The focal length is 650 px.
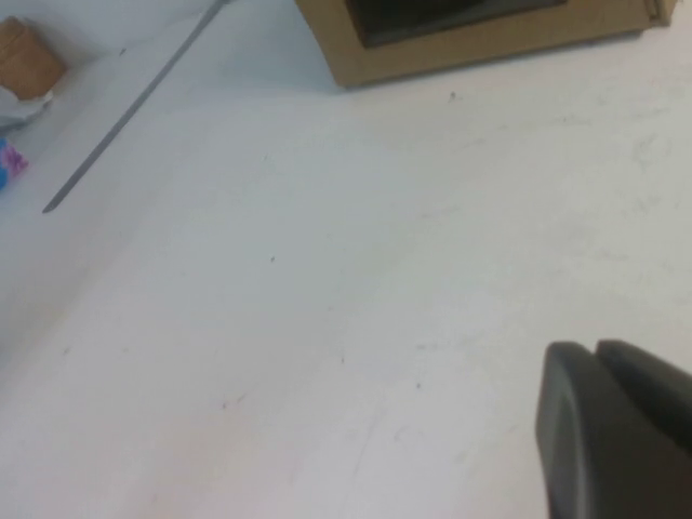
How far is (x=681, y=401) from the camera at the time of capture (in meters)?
0.083

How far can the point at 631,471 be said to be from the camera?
0.048 metres

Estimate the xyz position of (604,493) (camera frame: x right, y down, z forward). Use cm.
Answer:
(1.9, 1.6, 4.7)

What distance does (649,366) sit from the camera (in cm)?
9.7

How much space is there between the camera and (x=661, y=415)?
0.252 ft

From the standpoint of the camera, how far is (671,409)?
0.080 meters

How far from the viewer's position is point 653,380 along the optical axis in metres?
0.091

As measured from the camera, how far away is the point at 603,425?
0.071 metres

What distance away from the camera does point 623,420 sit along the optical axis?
73 mm

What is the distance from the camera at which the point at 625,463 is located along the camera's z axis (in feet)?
0.177
